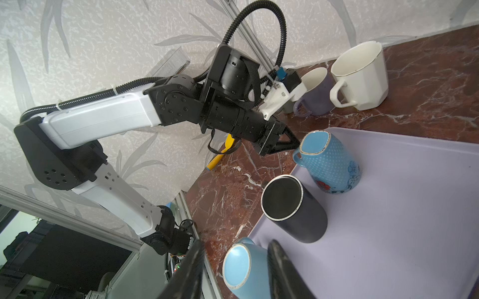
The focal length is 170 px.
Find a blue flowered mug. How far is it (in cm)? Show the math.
Position in the image: (331, 166)
Edges: (304, 138), (352, 188)
Apparent size = √((352 − 304)² + (188 − 138)²) = 69 px
Actual size ≈ 12.1 cm
Depth = focal length × actual size ÷ apparent size = 170 × 12.1 ÷ 69 = 29.8 cm
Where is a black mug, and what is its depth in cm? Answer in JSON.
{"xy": [290, 206], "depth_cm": 26.5}
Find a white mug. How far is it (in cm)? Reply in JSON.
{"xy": [351, 64], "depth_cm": 36.8}
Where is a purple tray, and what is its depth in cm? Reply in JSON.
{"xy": [398, 245], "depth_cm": 22.8}
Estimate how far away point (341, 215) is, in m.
0.295
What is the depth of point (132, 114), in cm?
26.2
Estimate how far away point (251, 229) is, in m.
0.413
